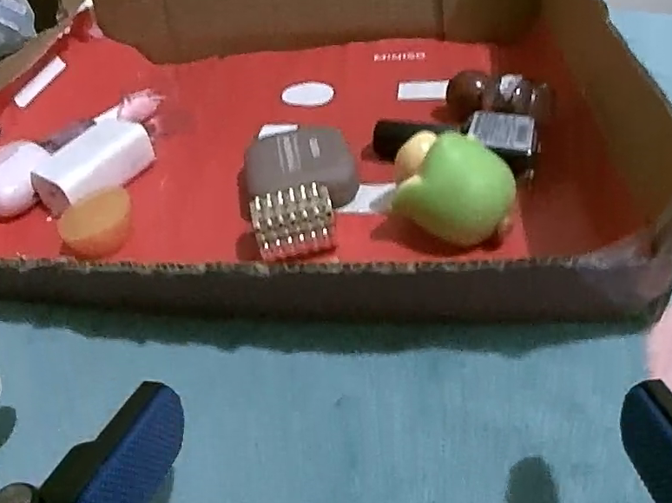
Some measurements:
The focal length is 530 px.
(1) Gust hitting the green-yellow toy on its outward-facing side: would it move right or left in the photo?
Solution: left
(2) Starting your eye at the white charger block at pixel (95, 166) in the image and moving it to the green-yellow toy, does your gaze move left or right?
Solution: right
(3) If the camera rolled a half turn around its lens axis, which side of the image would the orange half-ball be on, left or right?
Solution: right
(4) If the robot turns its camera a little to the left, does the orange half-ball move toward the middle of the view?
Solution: yes
